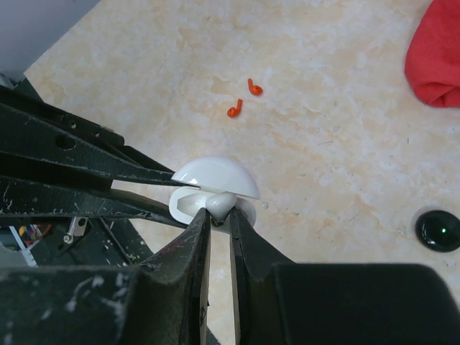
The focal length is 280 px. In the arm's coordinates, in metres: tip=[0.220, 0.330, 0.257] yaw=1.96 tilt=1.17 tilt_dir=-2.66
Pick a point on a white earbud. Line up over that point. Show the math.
White earbud: pixel (218, 205)
Going straight down, the gripper lands at: (222, 213)
Offset right in the picture ≈ 0.000 m
Offset up in the picture ≈ 0.003 m
Picture right, in the arm's axes = (cos(yaw), sin(yaw)) = (cos(1.96), sin(1.96)) = (-0.379, 0.925)
Picture up, in the arm's axes = (-sin(yaw), cos(yaw)) = (-0.925, -0.379)
Move = offset right × picture right + offset up × picture up = 0.000 × (-0.379, 0.925) + 0.003 × (-0.925, -0.379) = (-0.003, -0.001) m
Goal = tip + move = (0.220, 0.330) + (-0.003, -0.001) = (0.217, 0.329) m
Length of the move = √((-0.003)² + (-0.001)²) = 0.003 m
Lined up before the move (within 0.02 m)? 0.003 < 0.02, so yes
